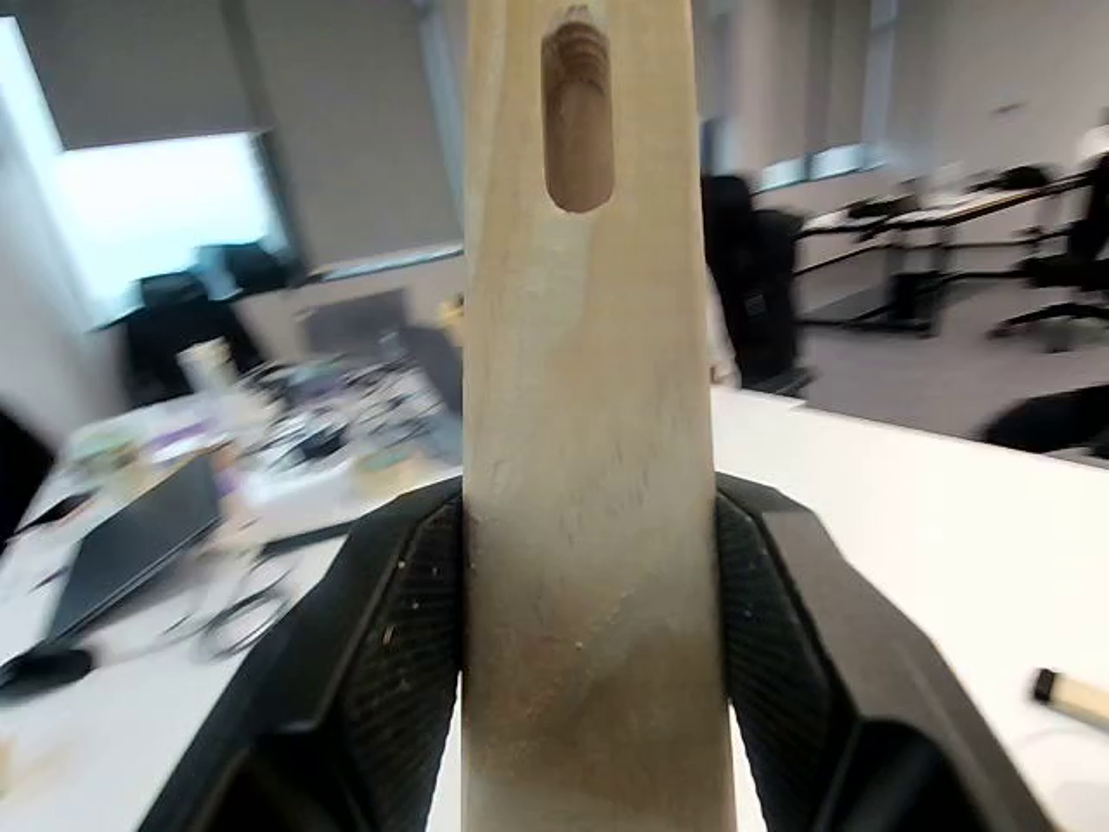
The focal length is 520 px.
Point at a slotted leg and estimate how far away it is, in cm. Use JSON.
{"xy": [588, 347], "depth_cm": 7.9}
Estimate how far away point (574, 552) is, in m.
0.077
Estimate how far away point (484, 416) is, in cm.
8.1
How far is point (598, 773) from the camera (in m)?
0.075
